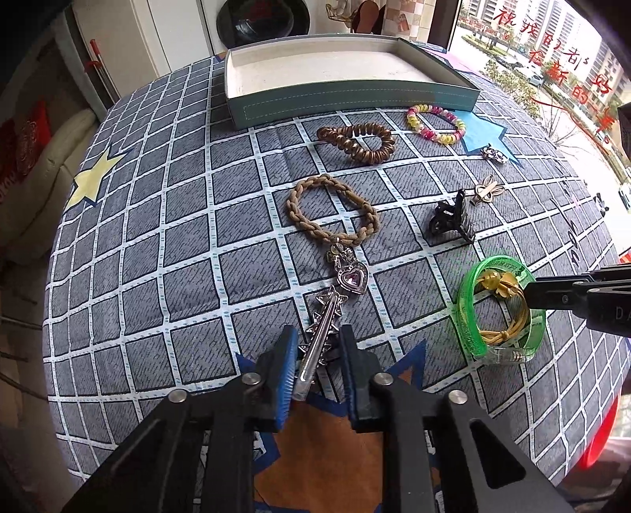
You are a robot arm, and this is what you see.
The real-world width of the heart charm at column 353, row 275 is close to 17 mm.
